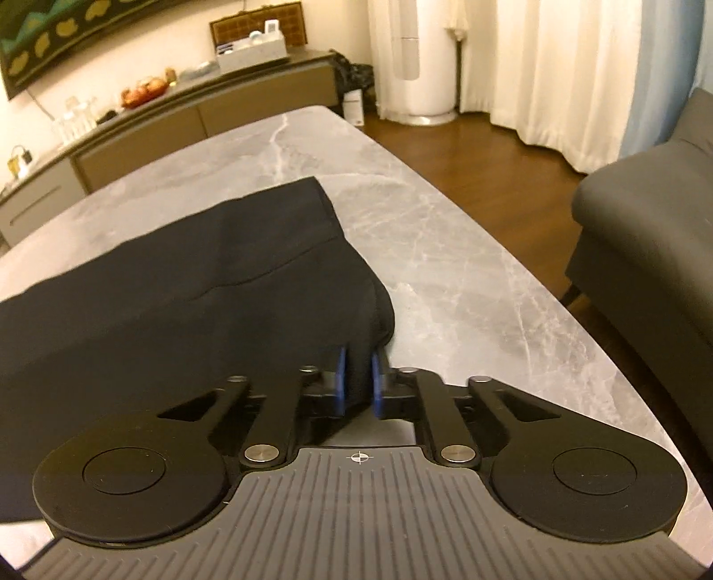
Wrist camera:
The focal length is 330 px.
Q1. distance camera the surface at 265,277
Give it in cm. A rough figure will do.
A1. Estimated at 18 centimetres.

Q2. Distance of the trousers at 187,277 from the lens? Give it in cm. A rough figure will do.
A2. Roughly 18 centimetres.

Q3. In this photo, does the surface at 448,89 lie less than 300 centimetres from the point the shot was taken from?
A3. Yes

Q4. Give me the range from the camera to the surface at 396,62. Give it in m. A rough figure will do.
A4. Close to 1.21 metres.

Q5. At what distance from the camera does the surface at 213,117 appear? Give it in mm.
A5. Roughly 1058 millimetres.

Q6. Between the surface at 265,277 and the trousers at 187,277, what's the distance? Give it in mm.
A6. Best guess: 51 millimetres.

